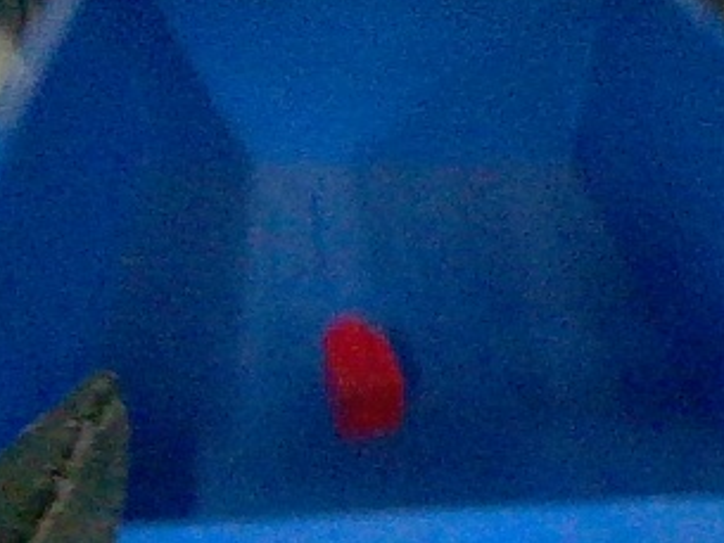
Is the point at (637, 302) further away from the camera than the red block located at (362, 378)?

yes

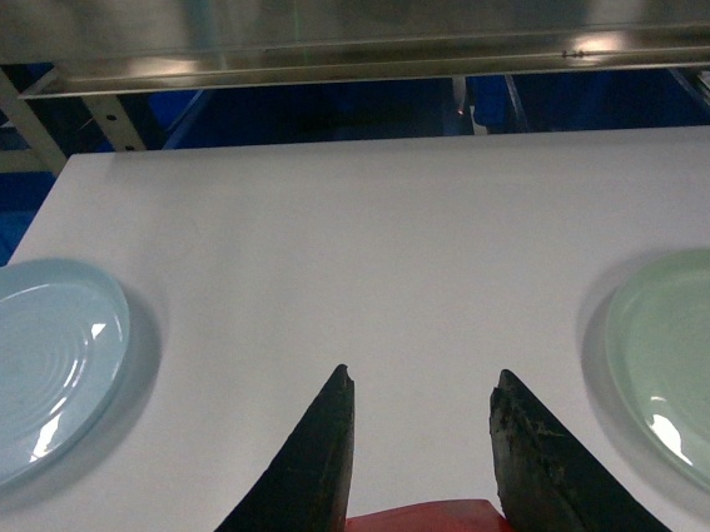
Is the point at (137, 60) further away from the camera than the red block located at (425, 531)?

yes

